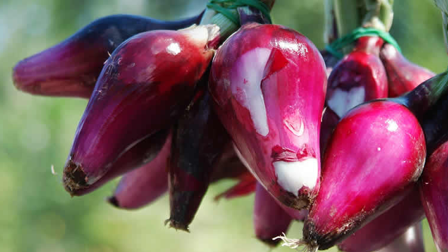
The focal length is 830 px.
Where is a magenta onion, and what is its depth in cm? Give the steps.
Position in the image: (84, 56)
Edge pixels: (18, 88), (200, 15)
Size in the image = √((200 − 18)² + (88 − 15)²) = 196 px
Real size ≈ 9.5 cm
Distance = focal length × real size / size in the image = 830 × 9.5 / 196 = 40.2 cm
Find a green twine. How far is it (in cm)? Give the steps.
Position in the image: (356, 35)
Edge pixels: (326, 46), (390, 34)
Size in the image = √((390 − 326)² + (46 − 34)²) = 65 px
Real size ≈ 3.6 cm
Distance = focal length × real size / size in the image = 830 × 3.6 / 65 = 46.0 cm
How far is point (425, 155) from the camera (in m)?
0.347
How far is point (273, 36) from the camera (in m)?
0.344
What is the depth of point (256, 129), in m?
0.331
